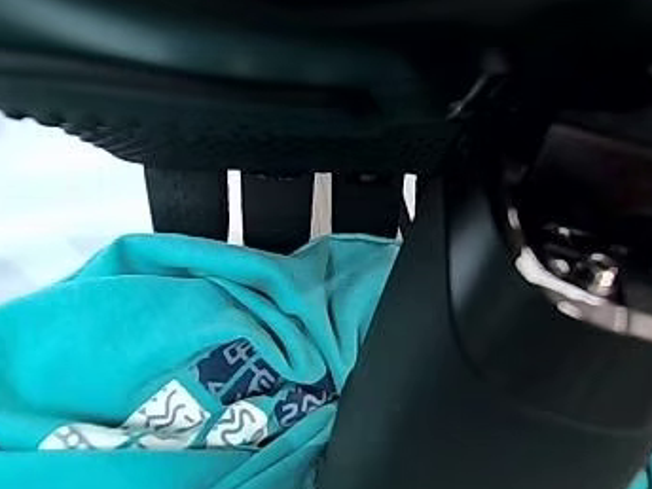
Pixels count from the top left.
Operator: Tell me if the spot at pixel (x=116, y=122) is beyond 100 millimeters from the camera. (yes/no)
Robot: No.
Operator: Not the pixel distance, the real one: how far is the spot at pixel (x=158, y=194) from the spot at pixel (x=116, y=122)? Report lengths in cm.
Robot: 4.9
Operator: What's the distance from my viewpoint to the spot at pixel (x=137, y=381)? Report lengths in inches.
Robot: 3.8
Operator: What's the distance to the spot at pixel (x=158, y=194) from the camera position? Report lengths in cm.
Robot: 12.0
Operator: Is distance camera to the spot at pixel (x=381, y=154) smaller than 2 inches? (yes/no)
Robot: No.
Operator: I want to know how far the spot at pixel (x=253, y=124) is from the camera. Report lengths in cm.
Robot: 7.0
